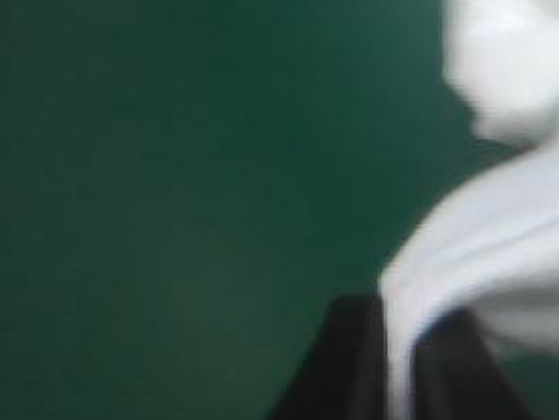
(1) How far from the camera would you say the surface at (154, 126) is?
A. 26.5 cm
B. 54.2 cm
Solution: B
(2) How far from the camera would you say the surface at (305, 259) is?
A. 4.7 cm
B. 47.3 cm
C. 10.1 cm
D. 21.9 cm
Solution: B
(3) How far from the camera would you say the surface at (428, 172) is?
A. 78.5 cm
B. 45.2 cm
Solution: B
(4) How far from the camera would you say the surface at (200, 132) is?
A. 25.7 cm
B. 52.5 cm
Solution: B
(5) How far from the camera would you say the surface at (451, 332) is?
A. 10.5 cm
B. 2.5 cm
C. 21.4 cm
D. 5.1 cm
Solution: A
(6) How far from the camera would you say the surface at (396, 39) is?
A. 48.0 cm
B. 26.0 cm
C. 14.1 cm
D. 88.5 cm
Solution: A
